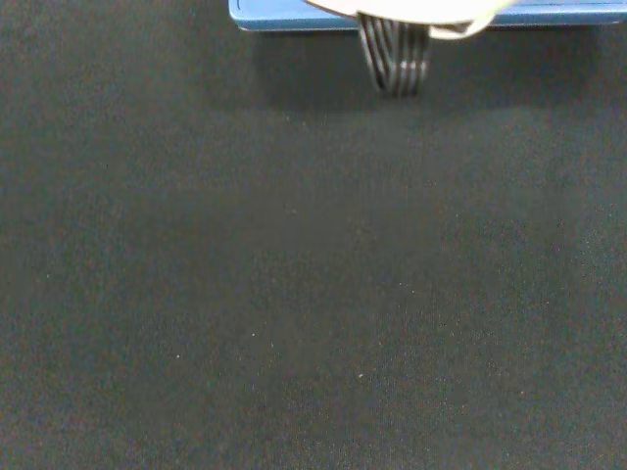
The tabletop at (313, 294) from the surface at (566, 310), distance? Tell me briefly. ~3.8 inches
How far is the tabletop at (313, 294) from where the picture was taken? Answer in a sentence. The camera is 9.3 inches from the tabletop at (313, 294).
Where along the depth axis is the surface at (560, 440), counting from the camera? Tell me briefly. 8.5 inches.
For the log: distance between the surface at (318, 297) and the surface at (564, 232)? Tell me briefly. Roughly 3.9 inches in a straight line.
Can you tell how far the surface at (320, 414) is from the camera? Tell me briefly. Estimated at 8.8 inches.
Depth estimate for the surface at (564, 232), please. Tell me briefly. Roughly 9.4 inches.
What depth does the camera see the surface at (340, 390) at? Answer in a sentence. The camera is 8.9 inches from the surface at (340, 390).
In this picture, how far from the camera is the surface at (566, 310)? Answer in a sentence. It's about 9.0 inches away.
